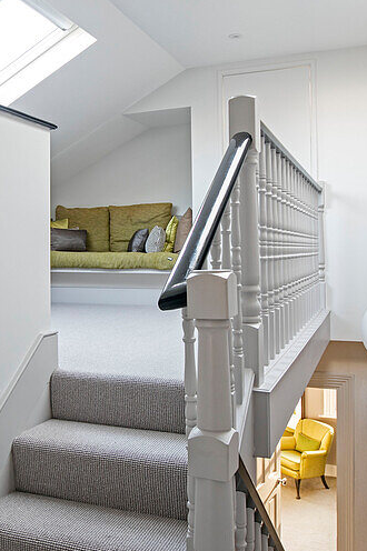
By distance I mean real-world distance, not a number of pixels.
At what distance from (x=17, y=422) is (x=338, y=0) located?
10.1ft

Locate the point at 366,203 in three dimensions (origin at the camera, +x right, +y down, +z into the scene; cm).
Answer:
(131, -53, 445)

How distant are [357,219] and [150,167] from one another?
2001mm

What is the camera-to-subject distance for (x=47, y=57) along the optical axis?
12.9ft

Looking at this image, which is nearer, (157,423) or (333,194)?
(157,423)

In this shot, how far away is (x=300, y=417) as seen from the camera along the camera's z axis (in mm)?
8363

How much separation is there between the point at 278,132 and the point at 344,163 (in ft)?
1.82

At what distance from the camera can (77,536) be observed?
72.8 inches

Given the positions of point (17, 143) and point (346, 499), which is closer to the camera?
point (17, 143)

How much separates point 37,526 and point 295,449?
6.48 m

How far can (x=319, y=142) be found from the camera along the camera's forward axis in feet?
15.0

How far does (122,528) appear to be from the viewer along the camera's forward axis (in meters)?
1.92

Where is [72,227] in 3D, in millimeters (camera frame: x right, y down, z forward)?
(-1051, -465, 5544)

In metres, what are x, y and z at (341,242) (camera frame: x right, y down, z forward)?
(1.15, -0.25, 4.51)

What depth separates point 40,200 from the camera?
96.8 inches

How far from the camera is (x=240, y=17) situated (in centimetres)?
387

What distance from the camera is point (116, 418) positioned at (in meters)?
2.41

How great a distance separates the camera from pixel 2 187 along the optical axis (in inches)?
84.6

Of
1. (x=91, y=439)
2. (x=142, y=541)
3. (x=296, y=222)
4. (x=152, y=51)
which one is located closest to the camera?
(x=142, y=541)

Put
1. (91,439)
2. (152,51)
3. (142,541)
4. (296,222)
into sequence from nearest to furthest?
(142,541)
(91,439)
(296,222)
(152,51)

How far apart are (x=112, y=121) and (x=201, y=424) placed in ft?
13.6

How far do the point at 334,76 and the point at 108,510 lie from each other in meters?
3.65

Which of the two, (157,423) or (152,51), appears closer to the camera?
(157,423)
